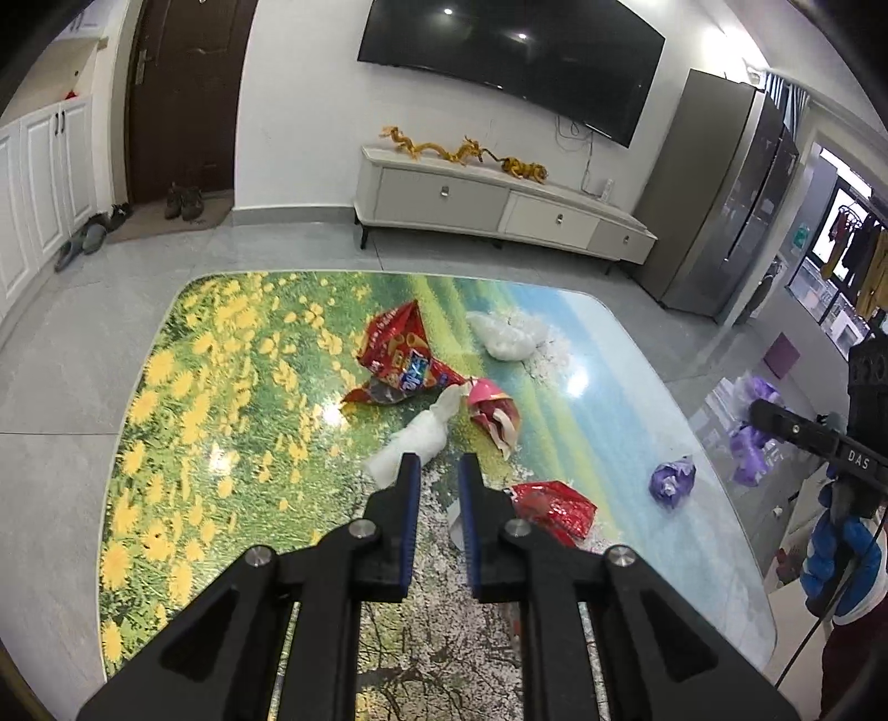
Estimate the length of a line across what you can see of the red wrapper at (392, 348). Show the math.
Actual size ≈ 6.6 cm
Opposite edges: (382, 313), (406, 397)
Size in the image = √((406 - 382)² + (397 - 313)²) = 87 px
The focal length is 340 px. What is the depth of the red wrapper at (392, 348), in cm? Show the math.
Distance = focal length · actual size / size in the image = 340 · 6.6 / 87 = 25.8 cm
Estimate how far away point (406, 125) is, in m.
1.238
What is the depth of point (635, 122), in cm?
132.8
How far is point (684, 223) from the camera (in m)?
1.571
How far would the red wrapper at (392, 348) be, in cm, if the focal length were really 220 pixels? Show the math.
Distance = focal length · actual size / size in the image = 220 · 6.6 / 87 = 16.7 cm
